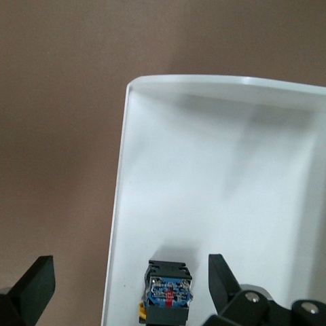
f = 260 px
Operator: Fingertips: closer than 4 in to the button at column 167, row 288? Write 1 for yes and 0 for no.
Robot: 1
